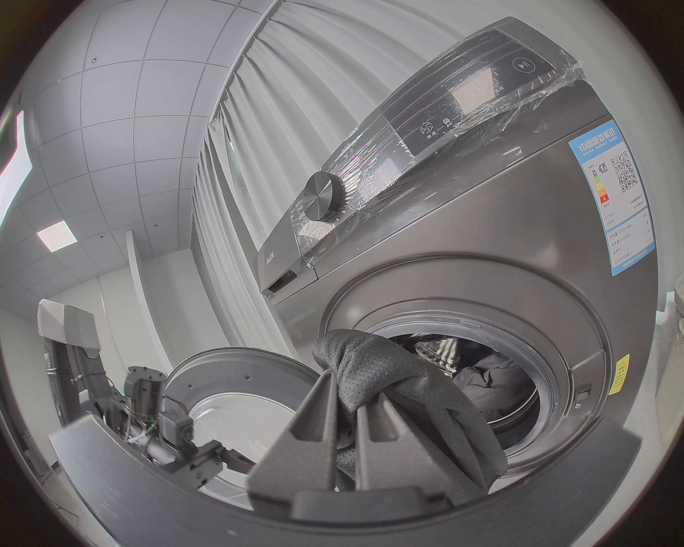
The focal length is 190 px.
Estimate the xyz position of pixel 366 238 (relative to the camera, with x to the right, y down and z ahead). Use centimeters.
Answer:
(2.6, -3.7, 19.5)

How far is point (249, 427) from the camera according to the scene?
259 mm

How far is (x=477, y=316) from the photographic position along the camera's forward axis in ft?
0.51

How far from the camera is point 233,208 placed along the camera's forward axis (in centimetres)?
131.1

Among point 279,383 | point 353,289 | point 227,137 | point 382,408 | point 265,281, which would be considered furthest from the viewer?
point 227,137

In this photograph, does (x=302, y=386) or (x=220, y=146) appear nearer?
(x=302, y=386)

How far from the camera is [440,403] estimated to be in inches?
2.52

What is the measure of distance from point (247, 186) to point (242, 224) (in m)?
0.29

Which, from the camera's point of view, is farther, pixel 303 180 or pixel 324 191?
pixel 303 180

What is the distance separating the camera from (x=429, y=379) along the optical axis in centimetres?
6.9

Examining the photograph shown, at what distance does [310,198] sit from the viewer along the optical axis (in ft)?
0.70

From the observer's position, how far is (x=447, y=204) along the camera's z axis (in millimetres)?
135

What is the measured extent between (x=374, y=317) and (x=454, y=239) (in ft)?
0.46

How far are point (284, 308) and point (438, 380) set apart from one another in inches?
13.65

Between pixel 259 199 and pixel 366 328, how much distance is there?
120.0 centimetres

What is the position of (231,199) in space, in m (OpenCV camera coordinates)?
(-0.918, -0.608, 1.331)

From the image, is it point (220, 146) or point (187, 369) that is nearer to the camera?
point (187, 369)

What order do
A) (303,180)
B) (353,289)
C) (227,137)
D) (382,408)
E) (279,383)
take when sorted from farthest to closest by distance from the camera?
1. (227,137)
2. (303,180)
3. (279,383)
4. (353,289)
5. (382,408)

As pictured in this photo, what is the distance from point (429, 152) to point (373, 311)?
0.19 meters

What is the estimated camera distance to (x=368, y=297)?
0.772 feet

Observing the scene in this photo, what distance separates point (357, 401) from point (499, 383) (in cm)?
36.9

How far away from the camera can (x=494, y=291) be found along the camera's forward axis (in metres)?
0.14

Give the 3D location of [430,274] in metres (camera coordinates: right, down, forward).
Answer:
(0.087, 0.002, 0.173)
